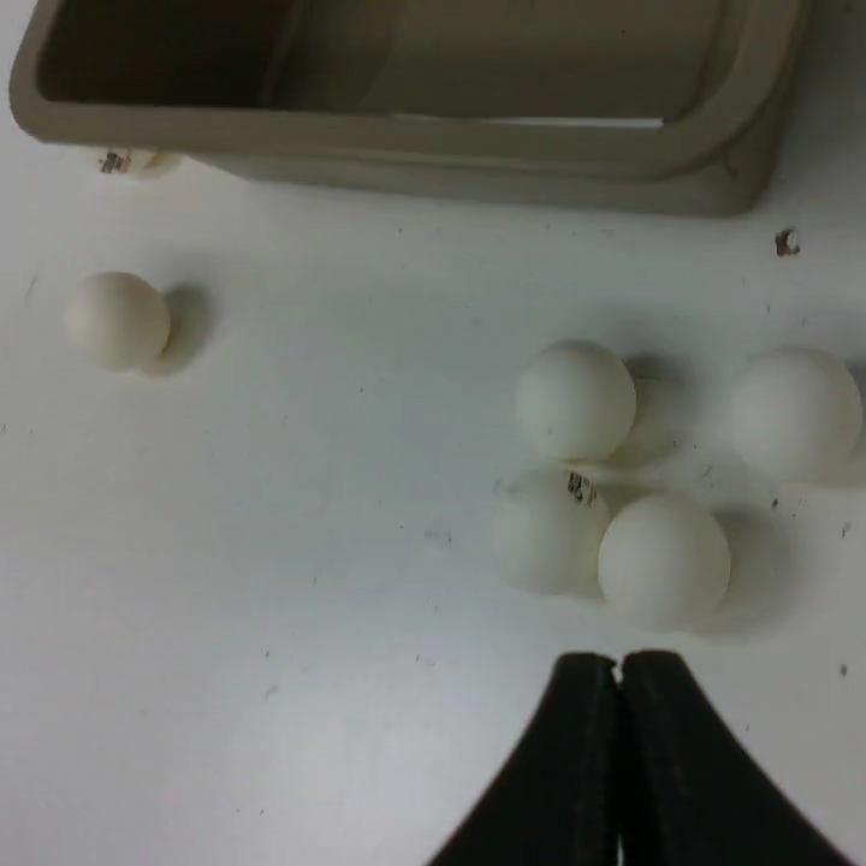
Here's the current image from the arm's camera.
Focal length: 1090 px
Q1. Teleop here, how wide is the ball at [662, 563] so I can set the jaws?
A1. 4.0 centimetres

